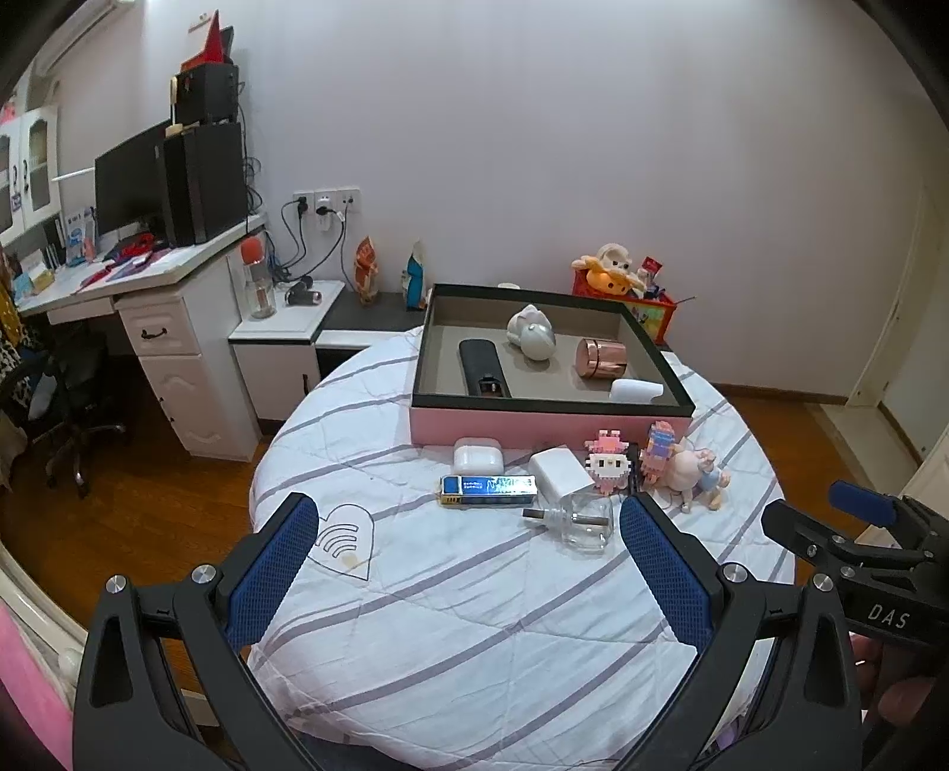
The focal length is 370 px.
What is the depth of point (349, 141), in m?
0.954
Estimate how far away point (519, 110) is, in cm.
90.4
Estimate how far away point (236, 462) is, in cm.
113.6
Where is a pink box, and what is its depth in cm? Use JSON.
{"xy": [551, 408], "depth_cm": 31.5}
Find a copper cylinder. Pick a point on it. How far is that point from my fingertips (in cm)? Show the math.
Where the fingertips would meet: pixel (465, 485), depth ≈ 13.1 cm
Copper cylinder: pixel (598, 357), depth ≈ 41.4 cm
Forward = object depth − fingertip depth = 41.4 − 13.1 = 28.3 cm
Right of the fingertips ≈ 15.7 cm
Down from the fingertips ≈ -7.4 cm
Total distance = √(forward² + right² + down²) = √(28.3² + 15.7² + (-7.4)²) = 33.2 cm
